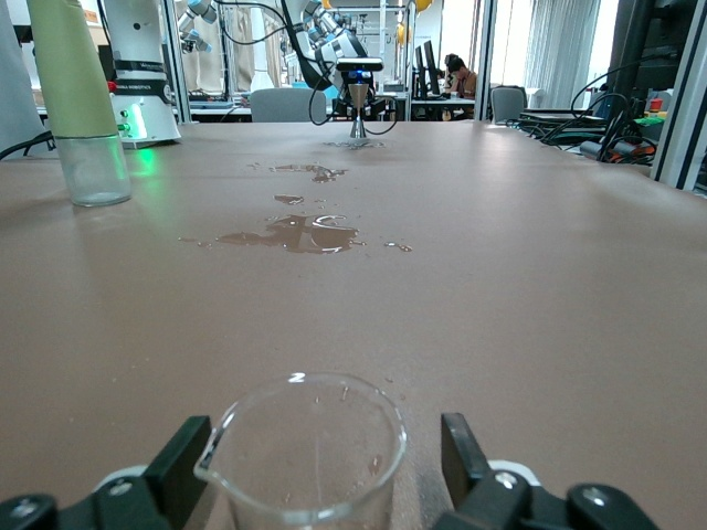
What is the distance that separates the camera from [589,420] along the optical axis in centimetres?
20.0

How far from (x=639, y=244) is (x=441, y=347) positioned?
27.9 cm

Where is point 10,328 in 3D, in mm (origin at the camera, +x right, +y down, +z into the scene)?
(-224, 40, 275)

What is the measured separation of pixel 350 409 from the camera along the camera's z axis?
7.72 inches

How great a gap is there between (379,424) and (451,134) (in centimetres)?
118.9

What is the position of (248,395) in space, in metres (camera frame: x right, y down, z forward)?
(-0.054, 0.064, 0.212)

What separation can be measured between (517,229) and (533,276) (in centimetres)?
12.3

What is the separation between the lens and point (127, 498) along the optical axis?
3.96 inches

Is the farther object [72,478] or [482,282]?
[482,282]

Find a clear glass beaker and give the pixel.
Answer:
(301, 469)

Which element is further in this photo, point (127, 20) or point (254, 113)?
point (254, 113)

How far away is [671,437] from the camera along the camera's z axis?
7.49 inches

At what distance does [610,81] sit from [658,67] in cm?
11.6

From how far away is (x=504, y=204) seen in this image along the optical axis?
0.544 m

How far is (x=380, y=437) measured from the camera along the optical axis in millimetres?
183

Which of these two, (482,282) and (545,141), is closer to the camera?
(482,282)

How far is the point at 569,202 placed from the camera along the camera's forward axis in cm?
55.1

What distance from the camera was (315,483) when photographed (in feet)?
0.519
